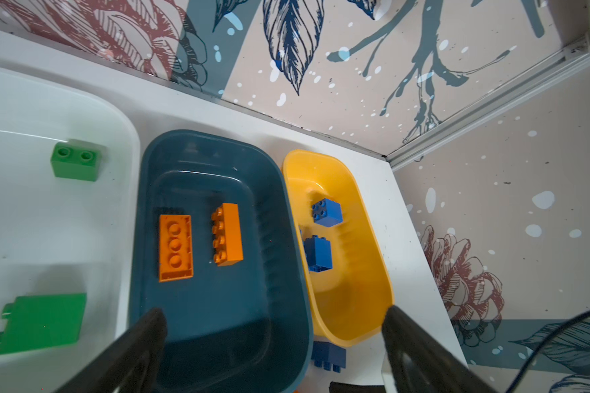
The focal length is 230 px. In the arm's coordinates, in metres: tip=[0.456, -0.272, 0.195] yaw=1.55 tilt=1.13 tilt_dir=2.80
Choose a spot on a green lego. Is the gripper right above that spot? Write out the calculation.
Green lego: pixel (43, 318)
Where the gripper would land: (170, 331)
Offset right in the image: about -0.091 m
Offset up in the image: about 0.005 m
Image right, in the arm's axes = (cos(yaw), sin(yaw)) = (cos(1.55), sin(1.55)) = (0.021, 1.000)
Image up, in the arm's axes = (-sin(yaw), cos(yaw)) = (-1.000, 0.021)
Move = offset right * image right + offset up * image up = -0.091 * (0.021, 1.000) + 0.005 * (-1.000, 0.021) = (-0.007, -0.091) m
Target = tip + move = (0.456, -0.272) + (-0.007, -0.091) = (0.449, -0.363) m
Length of the move = sqrt((-0.007)^2 + (-0.091)^2) = 0.091 m
Lined up (within 0.02 m)? 0.091 >= 0.02, so no
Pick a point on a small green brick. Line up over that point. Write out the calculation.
Small green brick: pixel (75, 161)
Where the gripper would land: (170, 331)
Offset right in the image: about -0.118 m
Offset up in the image: about 0.122 m
Image right, in the arm's axes = (cos(yaw), sin(yaw)) = (cos(1.55), sin(1.55)) = (0.021, 1.000)
Image up, in the arm's axes = (-sin(yaw), cos(yaw)) = (-1.000, 0.021)
Move = offset right * image right + offset up * image up = -0.118 * (0.021, 1.000) + 0.122 * (-1.000, 0.021) = (-0.124, -0.115) m
Target = tip + move = (0.456, -0.272) + (-0.124, -0.115) = (0.332, -0.387) m
Length of the move = sqrt((-0.124)^2 + (-0.115)^2) = 0.169 m
Already lined up (within 0.02 m)? 0.169 >= 0.02, so no
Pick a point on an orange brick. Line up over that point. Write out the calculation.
Orange brick: pixel (175, 232)
Where the gripper would land: (170, 331)
Offset right in the image: about -0.018 m (measured in the arm's xy plane; from this camera angle, the point appears right of the landing spot)
Offset up in the image: about 0.087 m
Image right, in the arm's axes = (cos(yaw), sin(yaw)) = (cos(1.55), sin(1.55)) = (0.021, 1.000)
Image up, in the arm's axes = (-sin(yaw), cos(yaw)) = (-1.000, 0.021)
Move = offset right * image right + offset up * image up = -0.018 * (0.021, 1.000) + 0.087 * (-1.000, 0.021) = (-0.087, -0.016) m
Target = tip + move = (0.456, -0.272) + (-0.087, -0.016) = (0.369, -0.288) m
Length of the move = sqrt((-0.087)^2 + (-0.016)^2) = 0.088 m
Already lined up (within 0.02 m)? 0.088 >= 0.02, so no
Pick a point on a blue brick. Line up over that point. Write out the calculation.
Blue brick: pixel (326, 210)
Where the gripper would land: (170, 331)
Offset right in the image: about 0.201 m
Offset up in the image: about 0.162 m
Image right, in the arm's axes = (cos(yaw), sin(yaw)) = (cos(1.55), sin(1.55)) = (0.021, 1.000)
Image up, in the arm's axes = (-sin(yaw), cos(yaw)) = (-1.000, 0.021)
Move = offset right * image right + offset up * image up = 0.201 * (0.021, 1.000) + 0.162 * (-1.000, 0.021) = (-0.158, 0.204) m
Target = tip + move = (0.456, -0.272) + (-0.158, 0.204) = (0.298, -0.068) m
Length of the move = sqrt((-0.158)^2 + 0.204^2) = 0.258 m
Already lined up (within 0.02 m)? 0.258 >= 0.02, so no
